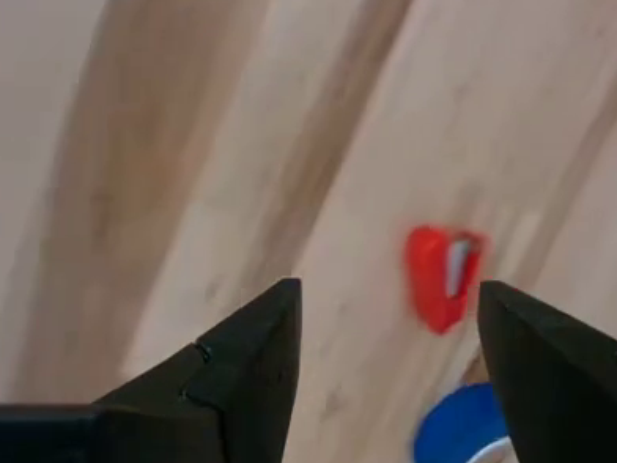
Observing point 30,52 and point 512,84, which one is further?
point 512,84

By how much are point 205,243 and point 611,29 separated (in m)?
0.180

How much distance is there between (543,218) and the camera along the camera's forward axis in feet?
0.691

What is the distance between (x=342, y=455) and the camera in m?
0.223

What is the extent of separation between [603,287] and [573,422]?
0.614ft

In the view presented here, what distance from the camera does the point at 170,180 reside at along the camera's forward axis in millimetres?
177

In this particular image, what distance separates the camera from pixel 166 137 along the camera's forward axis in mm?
173

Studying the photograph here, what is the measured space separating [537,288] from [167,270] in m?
0.156

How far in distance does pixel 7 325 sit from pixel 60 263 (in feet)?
0.092

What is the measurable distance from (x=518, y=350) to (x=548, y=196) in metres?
0.145

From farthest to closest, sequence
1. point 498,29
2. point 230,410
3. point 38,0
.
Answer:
point 498,29 → point 38,0 → point 230,410

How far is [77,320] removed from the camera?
0.604 ft

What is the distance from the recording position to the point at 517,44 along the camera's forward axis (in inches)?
7.40

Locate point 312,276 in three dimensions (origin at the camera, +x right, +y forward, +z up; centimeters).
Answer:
(0.2, 19.7, -1.7)

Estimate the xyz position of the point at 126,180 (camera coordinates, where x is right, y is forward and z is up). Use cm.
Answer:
(-6.0, 17.5, 1.7)

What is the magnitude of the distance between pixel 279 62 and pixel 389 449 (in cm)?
17.1

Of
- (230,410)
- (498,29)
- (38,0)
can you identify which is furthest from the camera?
(498,29)

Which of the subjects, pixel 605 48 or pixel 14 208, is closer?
pixel 14 208

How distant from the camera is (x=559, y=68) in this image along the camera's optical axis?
0.194 meters

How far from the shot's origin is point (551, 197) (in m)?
0.209

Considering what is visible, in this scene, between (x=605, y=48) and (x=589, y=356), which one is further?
(x=605, y=48)

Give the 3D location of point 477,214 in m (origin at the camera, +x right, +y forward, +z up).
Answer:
(0.070, 0.204, 0.007)

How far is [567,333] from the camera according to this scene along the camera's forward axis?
7.7cm
